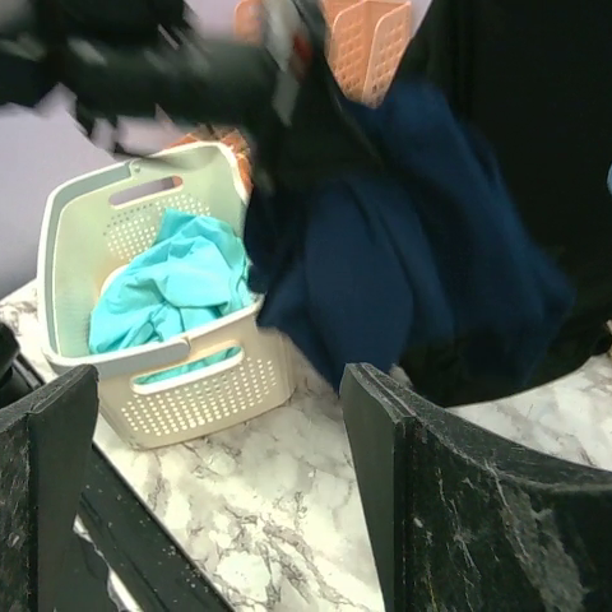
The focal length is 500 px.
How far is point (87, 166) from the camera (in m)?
0.912
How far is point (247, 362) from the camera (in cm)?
52.9
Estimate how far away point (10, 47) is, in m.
0.266
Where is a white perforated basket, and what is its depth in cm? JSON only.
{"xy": [92, 236], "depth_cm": 75.6}
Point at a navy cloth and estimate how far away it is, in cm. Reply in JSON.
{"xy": [400, 258], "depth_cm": 34.2}
